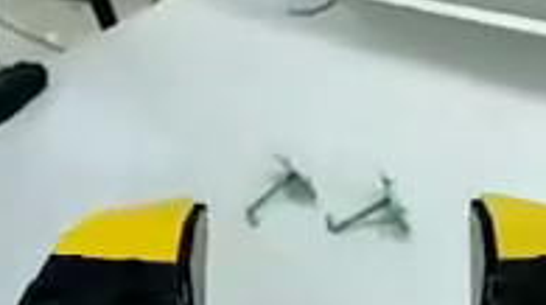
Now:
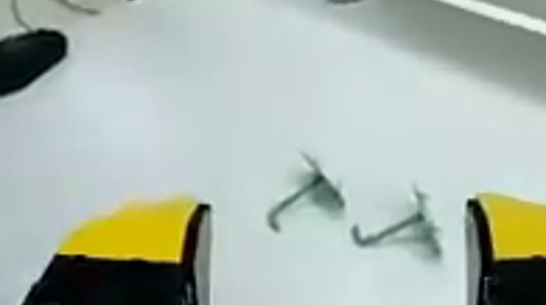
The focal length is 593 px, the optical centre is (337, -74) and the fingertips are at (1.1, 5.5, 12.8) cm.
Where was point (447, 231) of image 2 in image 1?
[414, 213]
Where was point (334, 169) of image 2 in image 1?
[306, 165]
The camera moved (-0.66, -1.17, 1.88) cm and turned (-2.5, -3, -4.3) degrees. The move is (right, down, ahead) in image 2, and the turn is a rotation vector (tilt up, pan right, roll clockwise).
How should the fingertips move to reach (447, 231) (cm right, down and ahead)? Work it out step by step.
Same point in image 1: (414, 213)
Lens distortion: too large to triangulate
Estimated depth ≈ 27.7 cm
Right of the camera ≈ 5.8 cm
Down from the camera ≈ 16.0 cm
From the fingertips = (right, down, depth) - fingertips = (5.8, 16.0, 27.7) - (1.1, 5.5, 12.8) = (4.7, 10.5, 14.9) cm
Between the fingers? no
